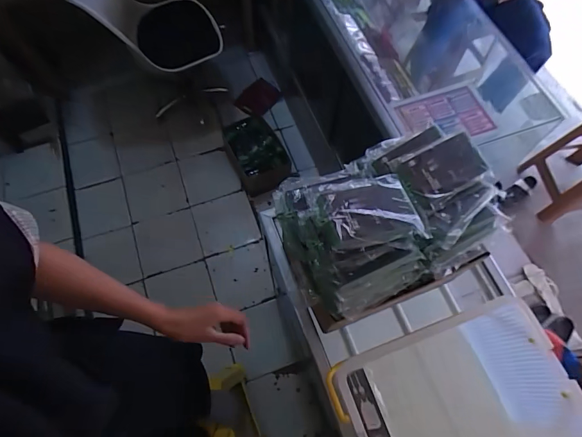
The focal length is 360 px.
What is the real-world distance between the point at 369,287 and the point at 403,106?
0.738 meters

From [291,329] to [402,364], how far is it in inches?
32.99

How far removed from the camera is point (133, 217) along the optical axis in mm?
1763

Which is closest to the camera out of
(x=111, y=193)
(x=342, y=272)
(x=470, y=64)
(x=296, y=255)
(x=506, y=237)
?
(x=342, y=272)

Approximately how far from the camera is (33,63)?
1.658 metres

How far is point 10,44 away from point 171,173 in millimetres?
843

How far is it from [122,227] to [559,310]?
2.044m

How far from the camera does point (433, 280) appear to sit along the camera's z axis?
0.667 meters

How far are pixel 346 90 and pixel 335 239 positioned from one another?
139.5cm

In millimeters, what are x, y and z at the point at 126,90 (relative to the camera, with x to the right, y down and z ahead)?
(-840, -651, 1862)

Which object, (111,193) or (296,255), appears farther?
(111,193)

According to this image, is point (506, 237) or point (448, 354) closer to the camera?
point (448, 354)

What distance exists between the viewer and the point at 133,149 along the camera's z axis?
186.6cm

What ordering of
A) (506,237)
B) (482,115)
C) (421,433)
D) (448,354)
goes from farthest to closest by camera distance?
(506,237), (482,115), (448,354), (421,433)

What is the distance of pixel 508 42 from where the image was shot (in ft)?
5.552

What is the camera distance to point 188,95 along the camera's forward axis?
1.932 meters

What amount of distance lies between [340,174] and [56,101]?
1.685 metres

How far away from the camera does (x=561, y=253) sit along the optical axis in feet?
5.855

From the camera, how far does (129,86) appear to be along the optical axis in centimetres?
186.4

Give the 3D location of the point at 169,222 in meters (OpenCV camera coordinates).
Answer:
(-0.600, 0.019, 1.775)

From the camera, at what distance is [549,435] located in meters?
0.609

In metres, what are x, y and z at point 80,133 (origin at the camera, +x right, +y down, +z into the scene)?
(-1.051, -0.422, 1.813)

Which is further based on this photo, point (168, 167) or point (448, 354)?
point (168, 167)
